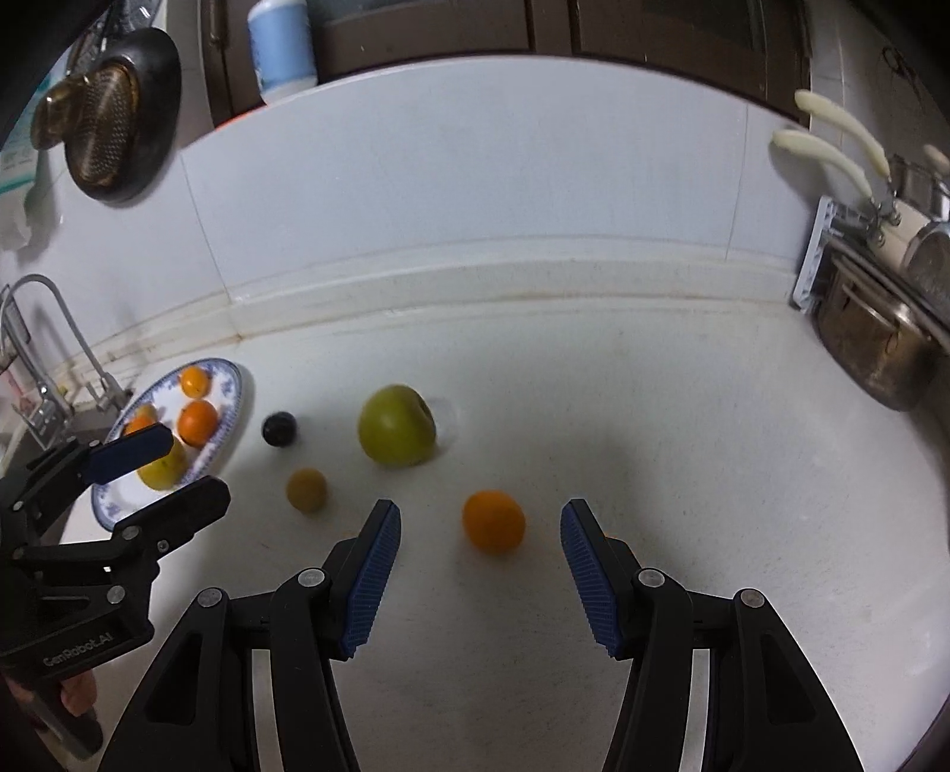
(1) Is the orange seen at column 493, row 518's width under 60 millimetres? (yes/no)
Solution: Yes.
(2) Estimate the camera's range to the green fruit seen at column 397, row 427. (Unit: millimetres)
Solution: Roughly 203 millimetres.
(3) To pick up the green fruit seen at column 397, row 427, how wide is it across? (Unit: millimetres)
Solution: Roughly 46 millimetres.
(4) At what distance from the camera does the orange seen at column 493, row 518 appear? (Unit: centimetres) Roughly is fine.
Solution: Roughly 17 centimetres.
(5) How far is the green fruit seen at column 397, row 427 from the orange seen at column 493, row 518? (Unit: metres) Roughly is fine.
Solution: Roughly 0.07 metres.
